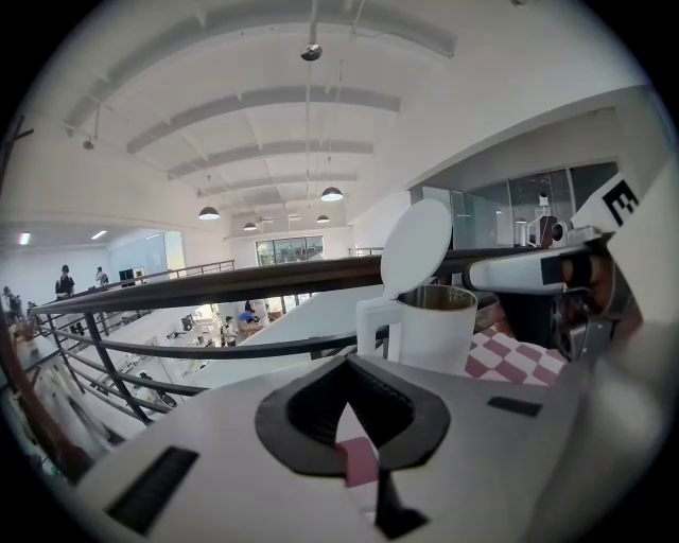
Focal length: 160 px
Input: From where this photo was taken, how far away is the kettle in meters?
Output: ~0.18 m
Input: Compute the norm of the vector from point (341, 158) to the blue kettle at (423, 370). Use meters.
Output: not in the image
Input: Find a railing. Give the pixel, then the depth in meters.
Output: (211, 285), 0.33 m
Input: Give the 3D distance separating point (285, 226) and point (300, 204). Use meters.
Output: ~1.06 m
